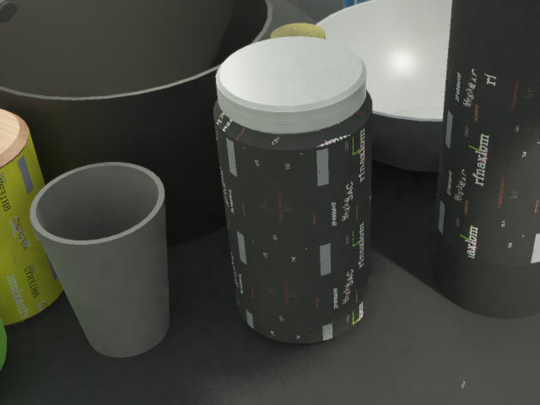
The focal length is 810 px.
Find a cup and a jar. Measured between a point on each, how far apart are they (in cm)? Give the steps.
Cup: pixel (114, 267), depth ≈ 39.7 cm
Jar: pixel (297, 185), depth ≈ 37.3 cm
Difference across the image ≈ 9.8 cm
Depth difference = 39.7 - 37.3 = 2.4 cm
Total distance = sqrt(difference across the image^2 + depth difference^2) = sqrt(9.8^2 + 2.4^2) = 10.1 cm
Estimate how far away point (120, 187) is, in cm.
44.1
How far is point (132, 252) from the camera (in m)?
0.397
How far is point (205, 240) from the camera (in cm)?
52.2
